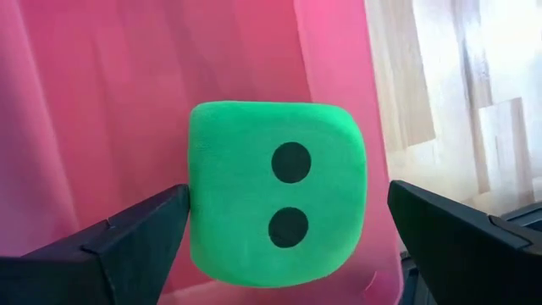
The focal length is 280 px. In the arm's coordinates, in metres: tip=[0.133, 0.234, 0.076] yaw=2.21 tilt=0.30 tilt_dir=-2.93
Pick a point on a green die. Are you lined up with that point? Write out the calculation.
Green die: at (277, 160)
Spot straight below the gripper: (296, 198)
Offset right in the picture ≈ -0.007 m
Offset up in the picture ≈ 0.015 m
Picture right, in the arm's axes = (cos(yaw), sin(yaw)) = (cos(2.21), sin(2.21)) = (-0.597, 0.803)
Picture up, in the arm's axes = (-sin(yaw), cos(yaw)) = (-0.803, -0.597)
Move = offset right · picture right + offset up · picture up = -0.007 · (-0.597, 0.803) + 0.015 · (-0.803, -0.597) = (-0.008, -0.015) m
Target = tip + move = (0.133, 0.234) + (-0.008, -0.015) = (0.125, 0.219) m
Length of the move = √((-0.008)² + (-0.015)²) = 0.017 m
Lined up (within 0.02 m)? 0.017 < 0.02, so yes
